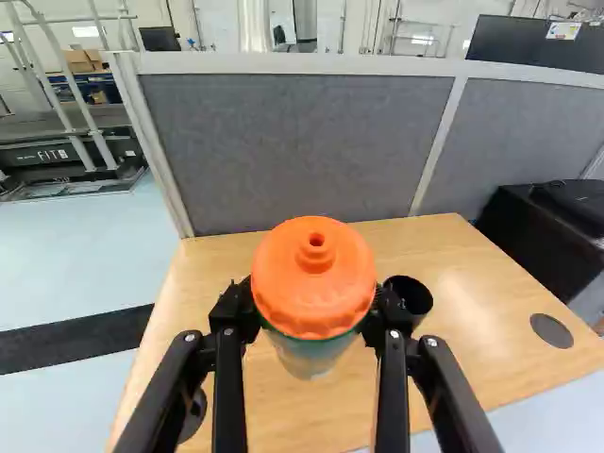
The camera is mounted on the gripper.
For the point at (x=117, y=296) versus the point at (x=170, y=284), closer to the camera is the point at (x=170, y=284).
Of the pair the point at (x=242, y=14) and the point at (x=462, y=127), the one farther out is the point at (x=242, y=14).
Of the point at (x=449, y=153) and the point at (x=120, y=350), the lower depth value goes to the point at (x=449, y=153).
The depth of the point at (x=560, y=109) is seventy-five centimetres.
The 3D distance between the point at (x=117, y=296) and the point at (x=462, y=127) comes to one hundred ninety-six centimetres.
